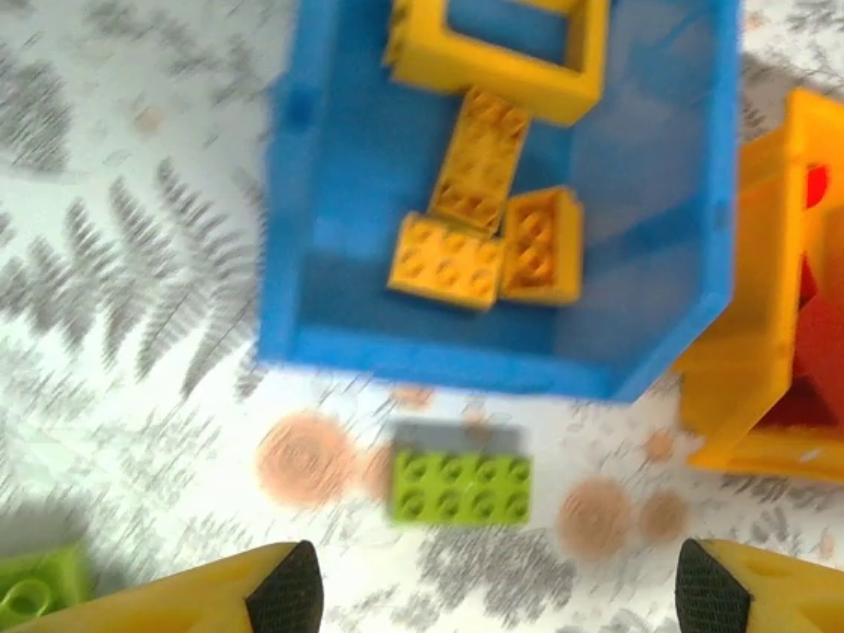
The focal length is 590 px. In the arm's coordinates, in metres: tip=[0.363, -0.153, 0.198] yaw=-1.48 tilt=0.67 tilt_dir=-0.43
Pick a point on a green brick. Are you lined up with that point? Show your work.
Green brick: at (460, 486)
Spot straight below the gripper: (348, 475)
Offset right in the picture ≈ 0.046 m
Offset up in the picture ≈ -0.005 m
Picture right, in the arm's axes = (cos(yaw), sin(yaw)) = (cos(-1.48), sin(-1.48)) = (0.091, -0.996)
Picture up, in the arm's axes = (-sin(yaw), cos(yaw)) = (0.996, 0.091)
Move = offset right * picture right + offset up * picture up = 0.046 * (0.091, -0.996) + (-0.005) * (0.996, 0.091) = (-0.001, -0.046) m
New position = tip + move = (0.363, -0.153) + (-0.001, -0.046) = (0.362, -0.199) m
Length of the move = sqrt((-0.001)^2 + (-0.046)^2) = 0.046 m
Lined up (within 0.02 m)? 0.046 >= 0.02, so no
